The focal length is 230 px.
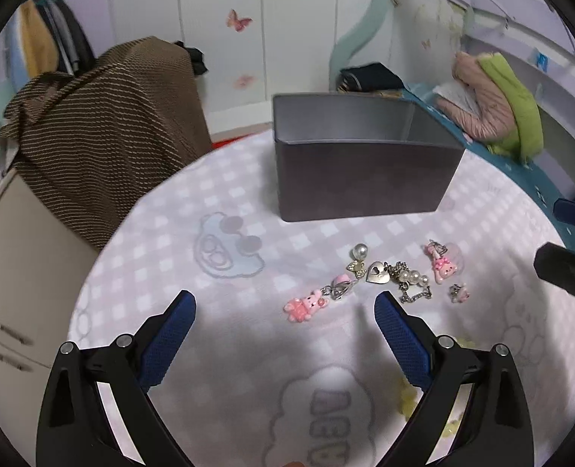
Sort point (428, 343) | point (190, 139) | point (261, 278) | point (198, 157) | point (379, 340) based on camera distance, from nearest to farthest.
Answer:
point (428, 343), point (379, 340), point (261, 278), point (190, 139), point (198, 157)

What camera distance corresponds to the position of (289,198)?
0.157 m

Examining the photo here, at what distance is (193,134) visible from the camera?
0.671 meters

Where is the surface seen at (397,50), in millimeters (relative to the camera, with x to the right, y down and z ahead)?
(696, -1141, 985)

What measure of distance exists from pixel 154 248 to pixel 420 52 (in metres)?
1.782

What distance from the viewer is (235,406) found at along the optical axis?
0.098 m

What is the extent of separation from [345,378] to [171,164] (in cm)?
52.8

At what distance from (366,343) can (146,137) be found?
53.0 cm

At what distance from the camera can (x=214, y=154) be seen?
237 millimetres

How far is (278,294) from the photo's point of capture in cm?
14.0

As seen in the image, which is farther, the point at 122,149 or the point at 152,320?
the point at 122,149

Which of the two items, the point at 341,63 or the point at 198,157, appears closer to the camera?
the point at 198,157

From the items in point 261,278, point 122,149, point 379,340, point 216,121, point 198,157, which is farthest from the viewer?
point 216,121

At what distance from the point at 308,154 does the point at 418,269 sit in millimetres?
110

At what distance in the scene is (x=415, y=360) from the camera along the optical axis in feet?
0.217

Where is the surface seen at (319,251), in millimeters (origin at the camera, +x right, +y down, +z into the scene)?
(22, 12, 159)

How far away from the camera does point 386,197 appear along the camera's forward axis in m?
0.161

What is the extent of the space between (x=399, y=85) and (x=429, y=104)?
0.993ft

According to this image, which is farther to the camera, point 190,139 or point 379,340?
point 190,139

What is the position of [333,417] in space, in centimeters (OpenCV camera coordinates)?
(2.4, 9.8, 9.2)

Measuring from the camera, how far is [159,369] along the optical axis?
66mm

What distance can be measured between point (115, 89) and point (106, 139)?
0.121 m

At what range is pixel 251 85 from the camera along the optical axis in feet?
3.426
